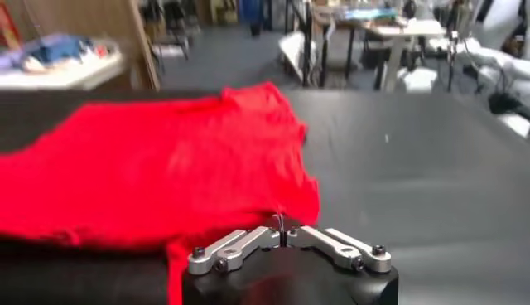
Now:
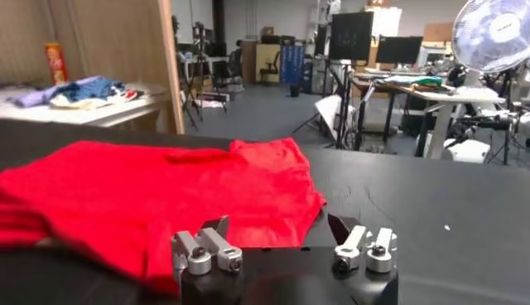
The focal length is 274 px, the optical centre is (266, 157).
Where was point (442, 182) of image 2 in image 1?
[387, 109]
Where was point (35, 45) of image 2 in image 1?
out of view
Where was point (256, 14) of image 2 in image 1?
out of view
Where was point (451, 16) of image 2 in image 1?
out of view
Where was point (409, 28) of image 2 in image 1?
out of view
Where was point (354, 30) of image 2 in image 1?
out of view
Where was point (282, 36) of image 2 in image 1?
out of view
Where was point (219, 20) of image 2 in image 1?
out of view
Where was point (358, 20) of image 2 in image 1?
out of view
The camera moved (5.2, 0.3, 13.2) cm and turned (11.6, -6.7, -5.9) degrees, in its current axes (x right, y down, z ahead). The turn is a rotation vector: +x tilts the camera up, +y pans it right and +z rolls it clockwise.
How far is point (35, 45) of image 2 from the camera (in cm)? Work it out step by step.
In image 1: out of view, so can't triangulate
Estimated depth ~ 170.3 cm
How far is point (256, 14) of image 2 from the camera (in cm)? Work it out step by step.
In image 1: out of view, so can't triangulate
Estimated depth ~ 689.0 cm
